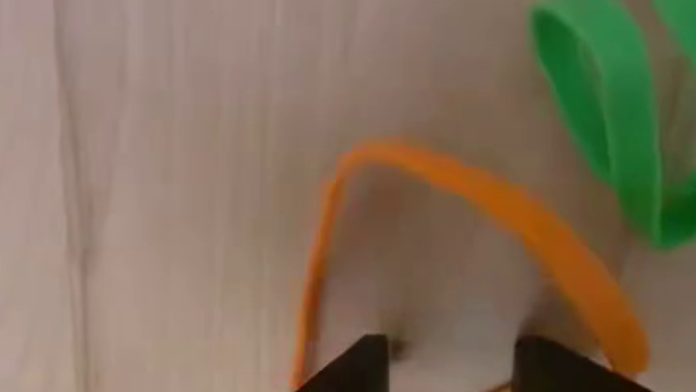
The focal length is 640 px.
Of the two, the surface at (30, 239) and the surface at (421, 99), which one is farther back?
The surface at (30, 239)
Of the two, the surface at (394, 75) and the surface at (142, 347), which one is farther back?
The surface at (142, 347)
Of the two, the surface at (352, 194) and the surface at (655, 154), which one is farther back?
The surface at (352, 194)
